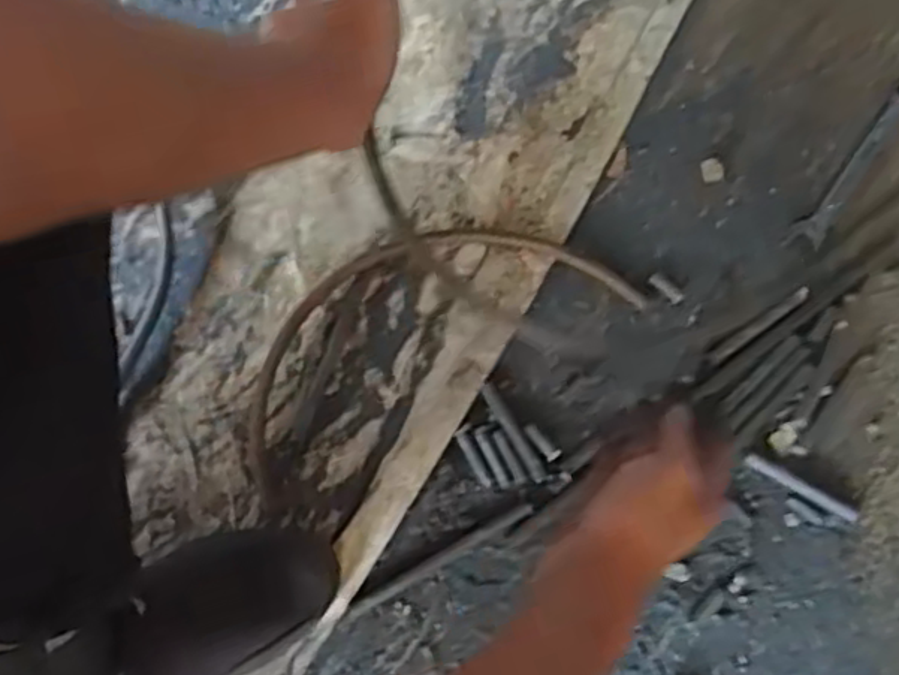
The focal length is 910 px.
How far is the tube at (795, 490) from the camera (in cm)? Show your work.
Opposite edges: (745, 456), (857, 521)
Real size ≈ 9.9 cm
Size in pixels = √((857 − 745)² + (521 − 456)²) = 129 px
Distance = focal length × real size ÷ size in pixels = 910 × 9.9 ÷ 129 = 69.8 cm
